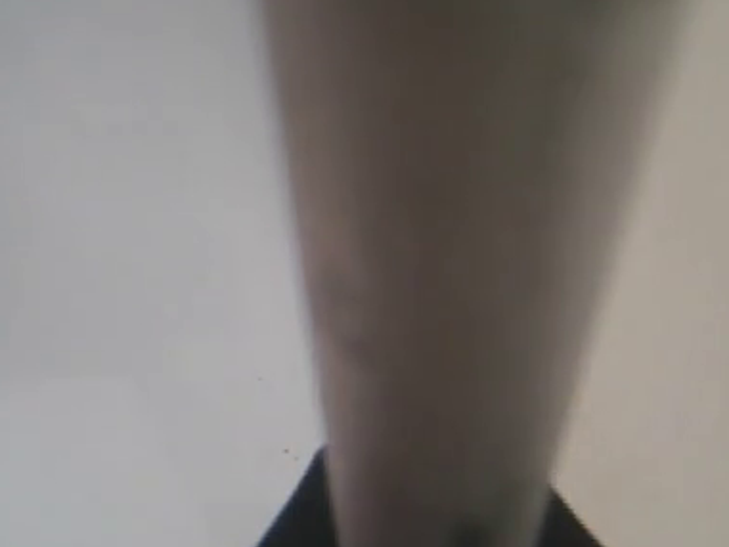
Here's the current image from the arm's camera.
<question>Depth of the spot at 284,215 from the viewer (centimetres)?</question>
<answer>15.8 centimetres</answer>
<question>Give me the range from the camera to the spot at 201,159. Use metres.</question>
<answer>0.148 metres</answer>
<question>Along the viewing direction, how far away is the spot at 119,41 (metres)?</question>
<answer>0.138 metres</answer>
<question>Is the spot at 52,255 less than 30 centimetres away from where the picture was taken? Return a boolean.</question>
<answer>true</answer>
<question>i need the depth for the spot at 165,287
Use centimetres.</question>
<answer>15.1 centimetres</answer>
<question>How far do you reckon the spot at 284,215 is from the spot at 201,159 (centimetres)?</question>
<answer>1.8 centimetres</answer>
